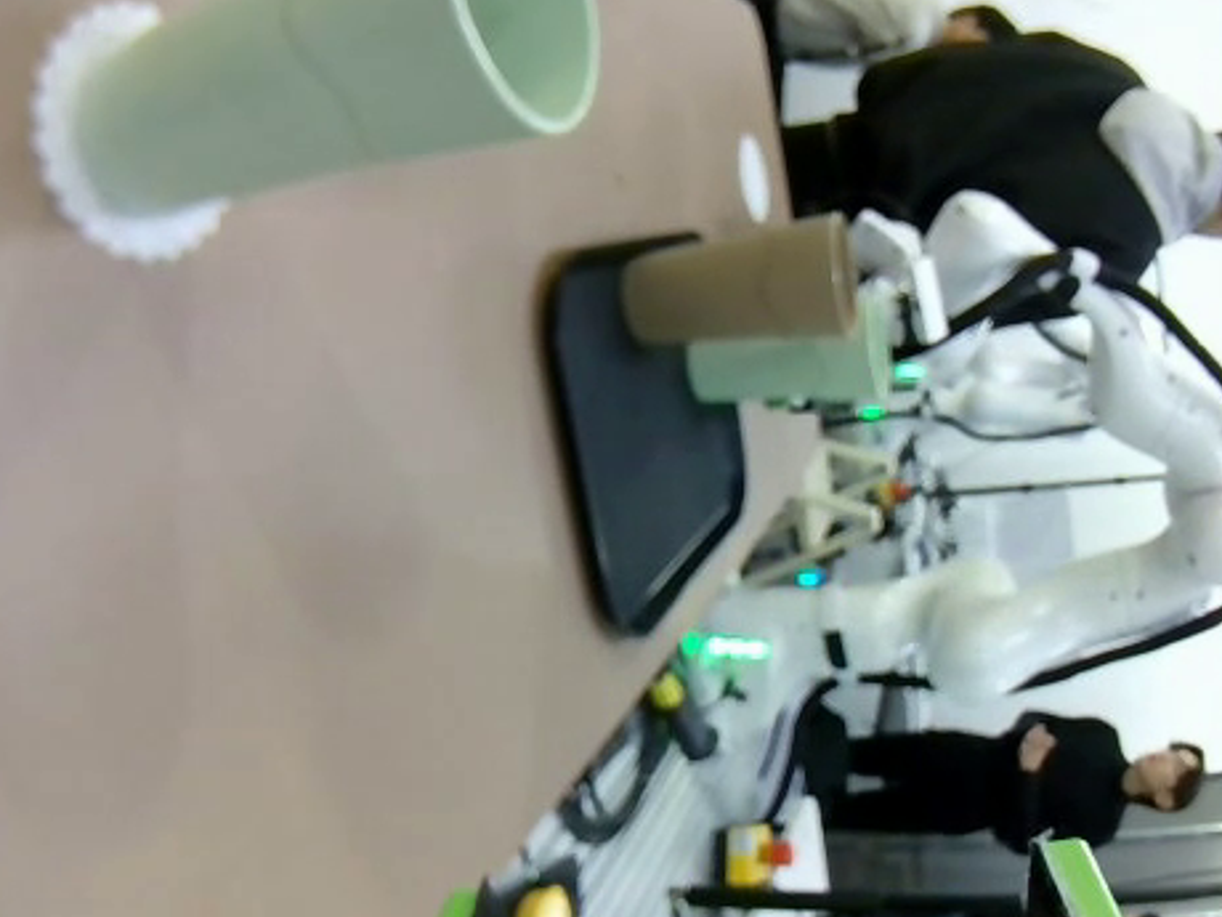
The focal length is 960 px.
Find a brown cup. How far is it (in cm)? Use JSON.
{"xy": [774, 283], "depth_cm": 55.7}
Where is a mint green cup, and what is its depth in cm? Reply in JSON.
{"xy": [431, 25], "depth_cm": 19.9}
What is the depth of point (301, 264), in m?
0.383
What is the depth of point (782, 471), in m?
1.012
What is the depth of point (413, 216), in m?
0.455
